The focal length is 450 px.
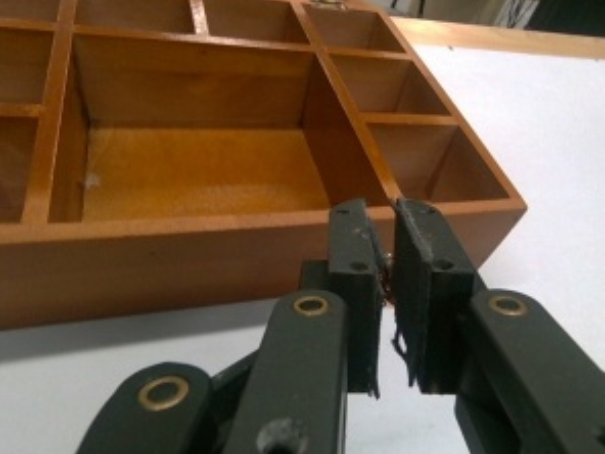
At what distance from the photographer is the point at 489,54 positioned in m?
0.425

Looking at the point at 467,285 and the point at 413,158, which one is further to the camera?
the point at 413,158

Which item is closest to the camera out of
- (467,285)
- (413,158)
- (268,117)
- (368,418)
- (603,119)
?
(467,285)

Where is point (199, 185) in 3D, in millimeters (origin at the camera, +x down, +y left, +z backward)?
(-21, 52, -233)

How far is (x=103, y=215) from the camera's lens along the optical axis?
0.687ft

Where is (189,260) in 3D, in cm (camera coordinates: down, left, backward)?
(1.2, 4.0, -16.2)

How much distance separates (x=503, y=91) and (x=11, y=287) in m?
0.382

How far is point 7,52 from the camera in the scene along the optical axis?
0.214 m

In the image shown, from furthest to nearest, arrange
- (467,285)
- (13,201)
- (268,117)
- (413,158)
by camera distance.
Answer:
(268,117)
(413,158)
(13,201)
(467,285)

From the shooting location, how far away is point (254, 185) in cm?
24.0

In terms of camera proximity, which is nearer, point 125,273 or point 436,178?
point 125,273

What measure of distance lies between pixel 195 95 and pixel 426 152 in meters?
0.131

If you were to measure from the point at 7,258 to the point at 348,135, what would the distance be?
0.144 m

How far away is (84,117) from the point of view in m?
0.232

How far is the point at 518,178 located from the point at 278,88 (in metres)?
0.173

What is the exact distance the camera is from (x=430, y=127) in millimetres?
224

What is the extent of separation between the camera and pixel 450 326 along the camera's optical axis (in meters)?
0.080

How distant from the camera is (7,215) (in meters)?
0.199

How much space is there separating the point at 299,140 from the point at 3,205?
0.501 feet

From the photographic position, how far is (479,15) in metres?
1.656

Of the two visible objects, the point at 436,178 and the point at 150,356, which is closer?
the point at 150,356

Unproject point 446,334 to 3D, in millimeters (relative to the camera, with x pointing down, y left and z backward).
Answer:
(20, -27, -80)

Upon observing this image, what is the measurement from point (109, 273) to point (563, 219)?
26.5 cm
